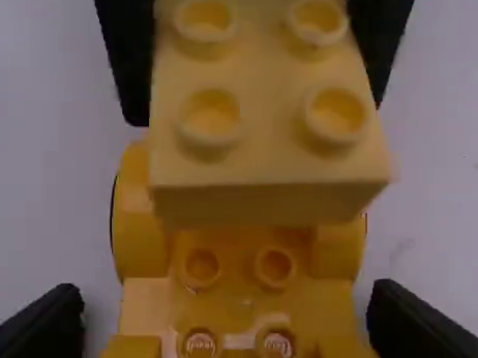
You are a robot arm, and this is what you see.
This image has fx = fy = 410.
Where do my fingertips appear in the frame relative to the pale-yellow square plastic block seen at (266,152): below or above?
below
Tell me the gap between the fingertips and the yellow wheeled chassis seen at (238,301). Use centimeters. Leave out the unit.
1.3
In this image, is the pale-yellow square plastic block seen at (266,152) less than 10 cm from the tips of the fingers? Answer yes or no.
yes
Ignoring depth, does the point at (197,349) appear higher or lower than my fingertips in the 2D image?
lower
